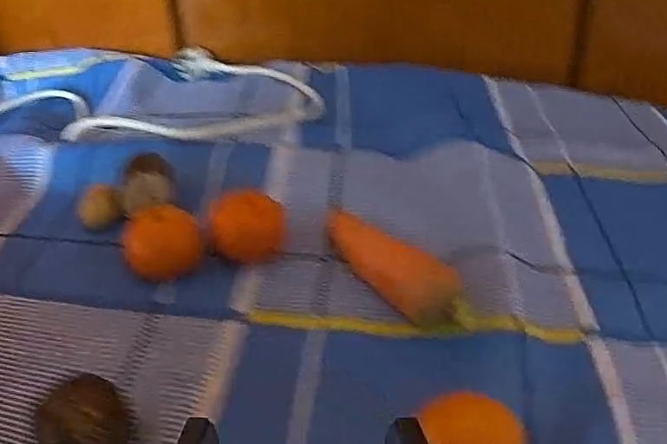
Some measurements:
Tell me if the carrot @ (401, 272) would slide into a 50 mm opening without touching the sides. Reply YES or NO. YES
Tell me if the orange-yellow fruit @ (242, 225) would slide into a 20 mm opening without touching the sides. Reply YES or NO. NO
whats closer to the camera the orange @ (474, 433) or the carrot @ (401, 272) orange
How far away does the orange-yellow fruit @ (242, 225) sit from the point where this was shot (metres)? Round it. 0.26
